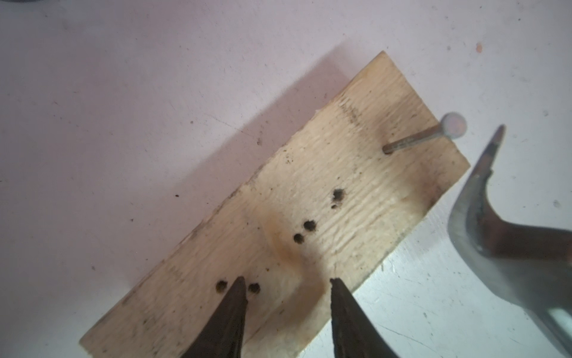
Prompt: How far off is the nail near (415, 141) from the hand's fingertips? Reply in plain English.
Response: 9 centimetres in a straight line.

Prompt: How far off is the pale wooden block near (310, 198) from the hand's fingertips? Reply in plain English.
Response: 4 centimetres in a straight line.

